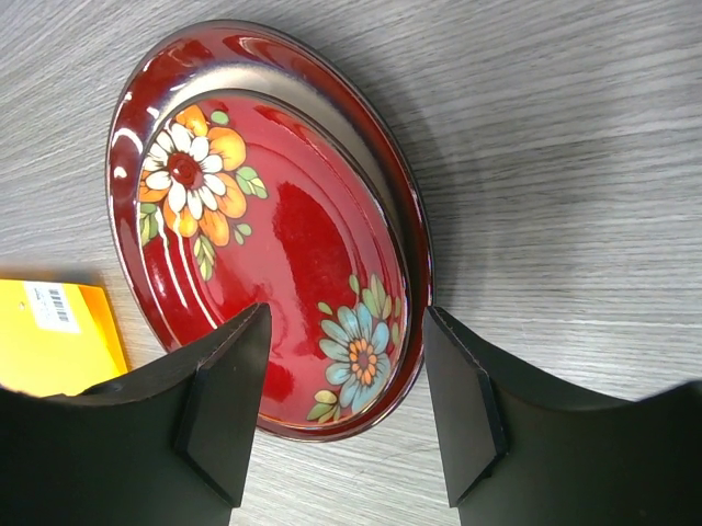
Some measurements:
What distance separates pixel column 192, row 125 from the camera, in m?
0.192 m
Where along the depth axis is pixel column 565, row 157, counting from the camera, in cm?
14.0 cm
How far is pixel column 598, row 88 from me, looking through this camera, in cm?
13.0 cm
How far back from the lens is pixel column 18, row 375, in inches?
18.1 in
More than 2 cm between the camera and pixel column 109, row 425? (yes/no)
yes
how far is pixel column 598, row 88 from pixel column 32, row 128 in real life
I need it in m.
0.360 m
